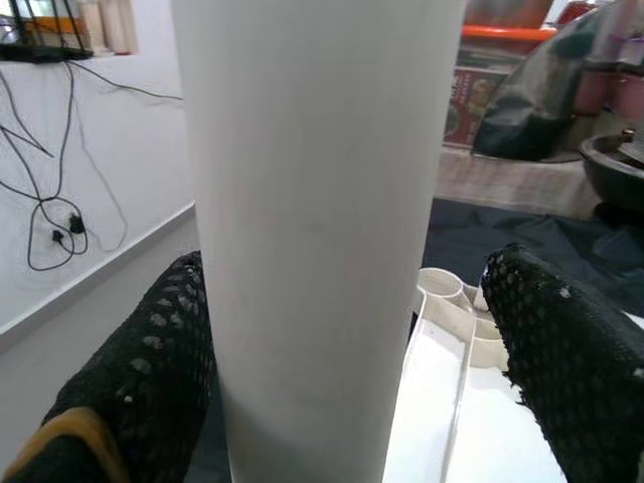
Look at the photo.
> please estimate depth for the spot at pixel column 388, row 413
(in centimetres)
about 7.6 centimetres
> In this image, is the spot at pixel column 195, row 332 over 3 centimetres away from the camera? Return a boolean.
true
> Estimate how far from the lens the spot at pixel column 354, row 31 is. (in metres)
about 0.046 metres
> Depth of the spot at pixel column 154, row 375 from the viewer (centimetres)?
about 6.2 centimetres
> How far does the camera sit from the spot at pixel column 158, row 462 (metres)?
about 0.060 metres
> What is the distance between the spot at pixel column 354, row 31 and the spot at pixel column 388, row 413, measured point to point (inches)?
about 2.5 inches
